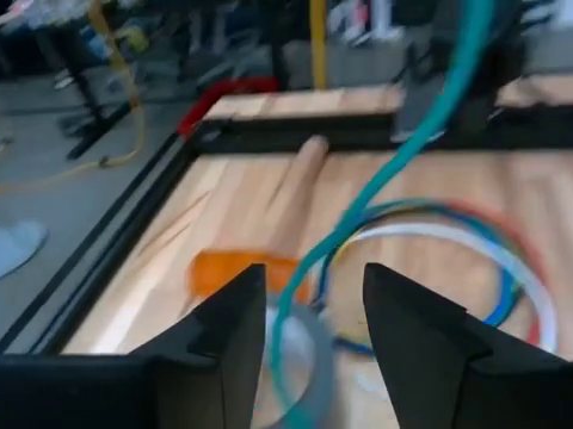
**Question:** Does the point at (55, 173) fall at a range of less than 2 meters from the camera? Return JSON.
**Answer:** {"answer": false}

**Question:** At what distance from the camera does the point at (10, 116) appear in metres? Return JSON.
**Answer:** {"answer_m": 3.37}

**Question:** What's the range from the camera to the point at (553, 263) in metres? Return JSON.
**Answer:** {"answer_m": 0.32}

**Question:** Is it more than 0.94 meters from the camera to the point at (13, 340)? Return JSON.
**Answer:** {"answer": true}

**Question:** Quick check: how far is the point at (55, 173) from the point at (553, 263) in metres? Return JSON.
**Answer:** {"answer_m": 2.67}

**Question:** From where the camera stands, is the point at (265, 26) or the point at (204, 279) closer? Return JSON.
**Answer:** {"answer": "point at (204, 279)"}

